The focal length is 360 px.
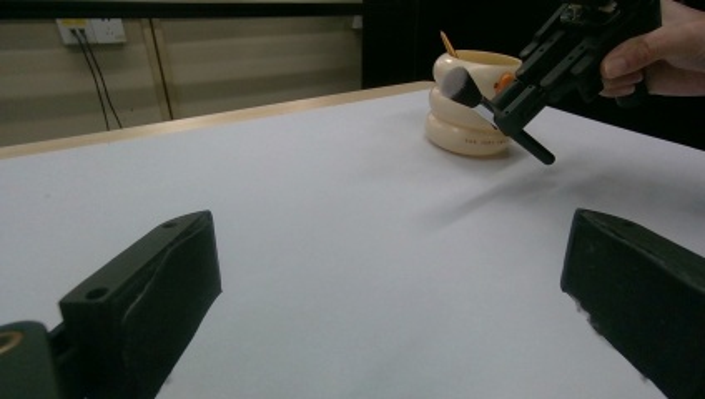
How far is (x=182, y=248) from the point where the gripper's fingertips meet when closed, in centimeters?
5.9

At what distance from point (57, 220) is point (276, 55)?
147.1 centimetres

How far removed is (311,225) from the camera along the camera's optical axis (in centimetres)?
28.0

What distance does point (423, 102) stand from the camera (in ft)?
1.86

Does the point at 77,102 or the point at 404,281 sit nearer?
the point at 404,281

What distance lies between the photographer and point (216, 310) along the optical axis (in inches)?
8.12

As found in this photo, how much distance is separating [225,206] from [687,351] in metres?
0.28

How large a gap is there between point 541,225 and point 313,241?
0.19 meters

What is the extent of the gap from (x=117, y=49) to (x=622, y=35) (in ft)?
4.69

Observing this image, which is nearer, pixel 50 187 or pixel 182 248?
pixel 182 248

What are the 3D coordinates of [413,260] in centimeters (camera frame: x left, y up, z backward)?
(-4.4, -4.3, -25.2)

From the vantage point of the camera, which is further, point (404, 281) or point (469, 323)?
point (404, 281)

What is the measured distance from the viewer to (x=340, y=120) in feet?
1.56

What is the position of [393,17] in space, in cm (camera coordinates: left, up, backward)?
(-16.4, 70.3, -138.7)

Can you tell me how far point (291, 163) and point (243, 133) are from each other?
3.80 inches

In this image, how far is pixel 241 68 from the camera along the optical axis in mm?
1513

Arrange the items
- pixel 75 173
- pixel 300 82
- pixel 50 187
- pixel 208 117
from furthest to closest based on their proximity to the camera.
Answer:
1. pixel 300 82
2. pixel 208 117
3. pixel 75 173
4. pixel 50 187

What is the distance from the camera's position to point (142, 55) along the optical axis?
1269 mm

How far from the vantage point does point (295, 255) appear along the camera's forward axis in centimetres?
24.9

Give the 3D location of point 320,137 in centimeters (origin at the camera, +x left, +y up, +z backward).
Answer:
(3.6, 7.3, -42.5)

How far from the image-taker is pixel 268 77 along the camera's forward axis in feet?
5.25

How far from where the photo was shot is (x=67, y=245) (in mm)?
244

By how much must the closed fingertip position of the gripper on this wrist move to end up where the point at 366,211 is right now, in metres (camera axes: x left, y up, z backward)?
(-0.002, -0.004, -0.187)

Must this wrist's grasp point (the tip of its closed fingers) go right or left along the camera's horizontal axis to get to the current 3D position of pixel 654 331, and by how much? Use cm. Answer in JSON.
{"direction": "right", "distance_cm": 4.7}

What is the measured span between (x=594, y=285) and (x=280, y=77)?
170.2 centimetres

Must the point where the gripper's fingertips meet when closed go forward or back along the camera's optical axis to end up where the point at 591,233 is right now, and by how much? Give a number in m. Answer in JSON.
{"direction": "back", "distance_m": 0.033}

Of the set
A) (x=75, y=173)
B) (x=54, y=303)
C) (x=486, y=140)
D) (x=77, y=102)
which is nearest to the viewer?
(x=54, y=303)
